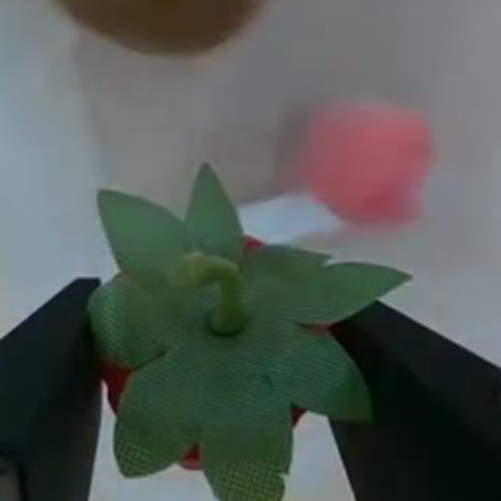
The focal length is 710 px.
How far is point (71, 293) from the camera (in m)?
0.101
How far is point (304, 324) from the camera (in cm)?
8.8
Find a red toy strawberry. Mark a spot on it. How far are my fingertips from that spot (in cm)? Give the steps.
Where the fingertips would meet: at (221, 319), depth ≈ 11.0 cm
Red toy strawberry: at (216, 308), depth ≈ 8.7 cm
Forward = object depth - fingertip depth = 8.7 - 11.0 = -2.3 cm
Right of the fingertips ≈ -0.3 cm
Down from the fingertips ≈ -0.5 cm
Straight-line distance = sqrt(forward^2 + right^2 + down^2) = sqrt((-2.3)^2 + (-0.3)^2 + (-0.5)^2) = 2.4 cm
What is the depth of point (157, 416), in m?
0.085
